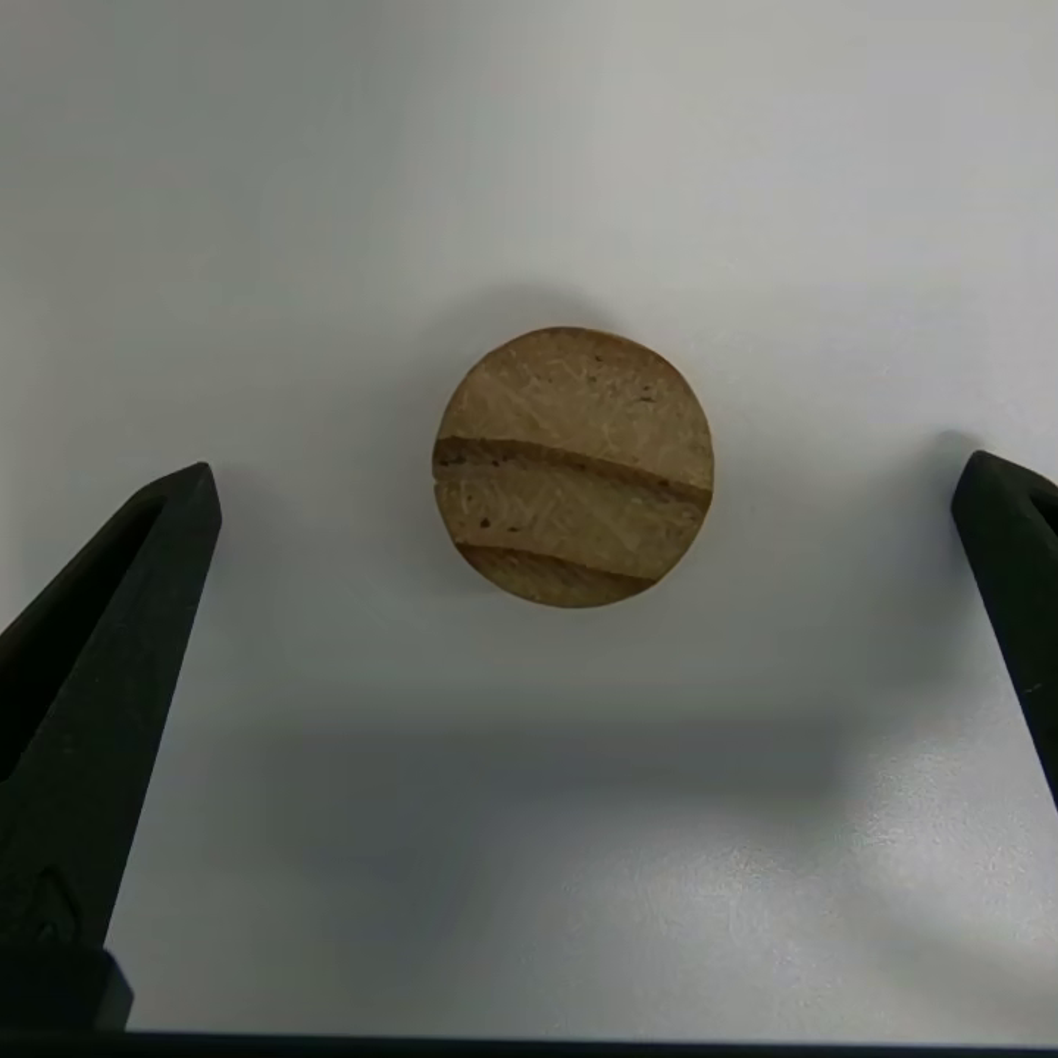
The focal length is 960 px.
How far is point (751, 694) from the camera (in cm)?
13.1
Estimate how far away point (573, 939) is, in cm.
13.6
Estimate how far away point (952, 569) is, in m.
0.128
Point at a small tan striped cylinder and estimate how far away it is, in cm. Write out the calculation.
Pixel: (572, 453)
Edges: (441, 423), (705, 512)
Span in pixels = √((705 - 441)² + (512 - 423)²) = 279 px
Real span ≈ 3.2 cm
Depth = focal length · real span / span in pixels = 960 · 3.2 / 279 = 11.0 cm
